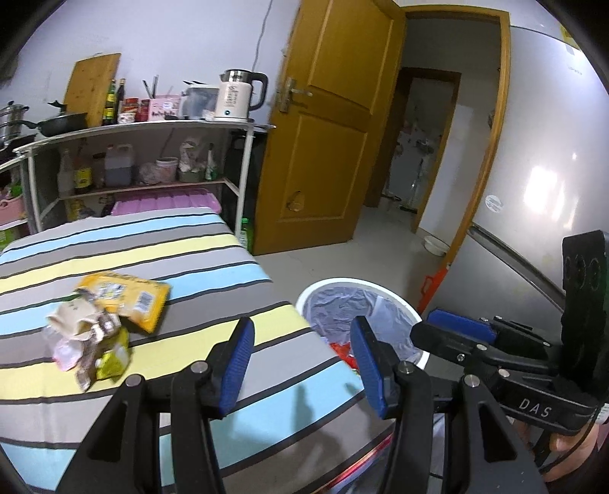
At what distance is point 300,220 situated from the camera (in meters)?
1.377

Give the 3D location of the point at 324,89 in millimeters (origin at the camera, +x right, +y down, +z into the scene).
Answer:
(118, -882, 959)

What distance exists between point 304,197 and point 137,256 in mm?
1095

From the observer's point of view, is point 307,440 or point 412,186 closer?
point 307,440

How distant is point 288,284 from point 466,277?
2.740 feet

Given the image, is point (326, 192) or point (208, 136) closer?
point (208, 136)

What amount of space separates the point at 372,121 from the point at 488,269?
3.870 ft

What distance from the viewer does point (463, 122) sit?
1.588 metres

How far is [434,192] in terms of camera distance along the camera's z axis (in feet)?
6.942

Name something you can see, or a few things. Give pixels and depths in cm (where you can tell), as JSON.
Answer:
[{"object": "yellow snack packet", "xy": [132, 299], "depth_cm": 19.5}, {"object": "wooden door", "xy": [328, 126], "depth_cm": 111.2}, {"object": "white bin", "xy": [404, 304], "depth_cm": 42.4}, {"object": "grey fridge", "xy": [549, 160]}, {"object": "metal shelf rack", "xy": [153, 130]}, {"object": "kettle", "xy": [238, 95], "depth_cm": 73.0}]

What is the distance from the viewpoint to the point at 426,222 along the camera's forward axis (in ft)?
7.507

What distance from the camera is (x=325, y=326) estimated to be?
500 mm

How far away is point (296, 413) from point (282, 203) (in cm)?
116.1

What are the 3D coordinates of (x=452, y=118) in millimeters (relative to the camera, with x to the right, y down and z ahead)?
(1532, -1445, 1660)

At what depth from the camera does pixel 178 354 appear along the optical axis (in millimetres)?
202

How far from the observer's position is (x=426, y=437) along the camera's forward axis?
0.140 ft

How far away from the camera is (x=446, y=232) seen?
2.119 metres

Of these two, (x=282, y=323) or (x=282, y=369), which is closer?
(x=282, y=369)
